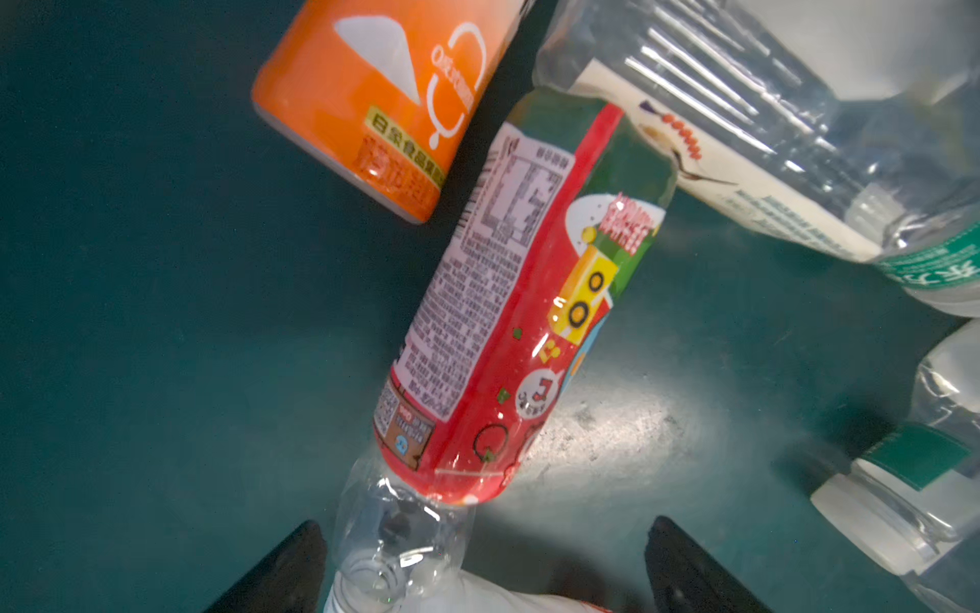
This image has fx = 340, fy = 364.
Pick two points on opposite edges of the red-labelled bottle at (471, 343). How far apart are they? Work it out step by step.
Physical size ≈ 5.6 cm
Edge pixels: (414, 316), (564, 388)
Size in the image = sqrt((564 - 414)^2 + (388 - 316)^2) = 166 px
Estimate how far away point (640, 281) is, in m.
0.160
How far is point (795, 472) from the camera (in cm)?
18.7
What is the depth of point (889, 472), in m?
0.164
